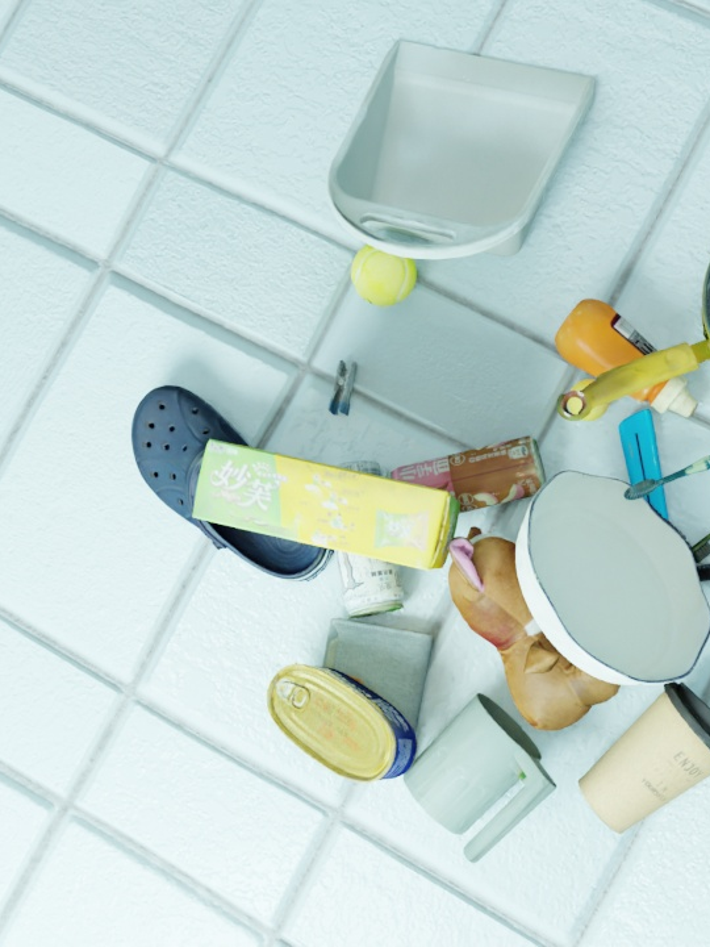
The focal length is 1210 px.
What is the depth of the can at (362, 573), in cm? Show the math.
Edge pixels: (350, 462), (376, 615)
Actual size ~ 15.0 cm
Size in the image = sqrt((376 - 350)**2 + (615 - 462)**2) = 155 px
Depth = focal length * actual size / size in the image = 1210 * 15.0 / 155 = 117.1 cm
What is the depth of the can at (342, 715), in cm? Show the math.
Edge pixels: (274, 677), (407, 770)
Actual size ~ 15.0 cm
Size in the image = sqrt((407 - 274)**2 + (770 - 677)**2) = 162 px
Depth = focal length * actual size / size in the image = 1210 * 15.0 / 162 = 112.0 cm
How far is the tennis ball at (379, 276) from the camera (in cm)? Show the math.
Edge pixels: (350, 266), (414, 286)
Actual size ~ 6.7 cm
Size in the image = sqrt((414 - 350)**2 + (286 - 266)**2) = 67 px
Depth = focal length * actual size / size in the image = 1210 * 6.7 / 67 = 121.0 cm
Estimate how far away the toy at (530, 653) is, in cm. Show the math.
Edge pixels: (452, 541), (581, 718)
Actual size ~ 19.7 cm
Size in the image = sqrt((581 - 452)**2 + (718 - 541)**2) = 219 px
Depth = focal length * actual size / size in the image = 1210 * 19.7 / 219 = 108.8 cm
